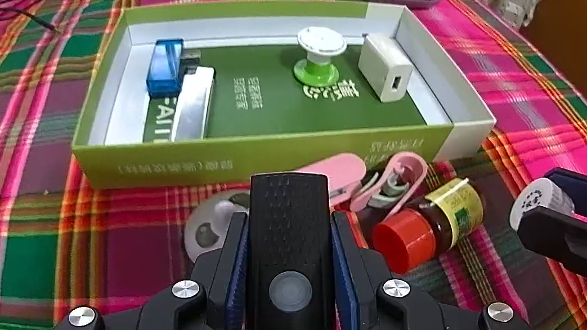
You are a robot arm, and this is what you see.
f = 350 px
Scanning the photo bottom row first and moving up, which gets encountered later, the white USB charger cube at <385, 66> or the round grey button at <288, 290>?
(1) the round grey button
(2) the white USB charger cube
(2)
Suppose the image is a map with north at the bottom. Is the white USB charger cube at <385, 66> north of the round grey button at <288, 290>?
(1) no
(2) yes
(1)
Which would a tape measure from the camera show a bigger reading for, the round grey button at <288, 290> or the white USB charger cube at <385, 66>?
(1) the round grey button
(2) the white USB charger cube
(2)
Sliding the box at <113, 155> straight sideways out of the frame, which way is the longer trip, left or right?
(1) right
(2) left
(1)
